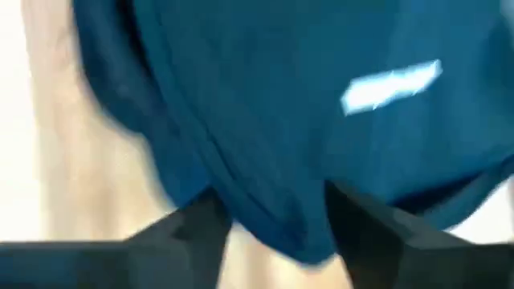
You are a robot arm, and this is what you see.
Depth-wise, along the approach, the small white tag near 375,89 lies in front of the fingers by 14 cm.
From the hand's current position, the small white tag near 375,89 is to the right.
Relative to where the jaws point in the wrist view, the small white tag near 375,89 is 2 cm up.
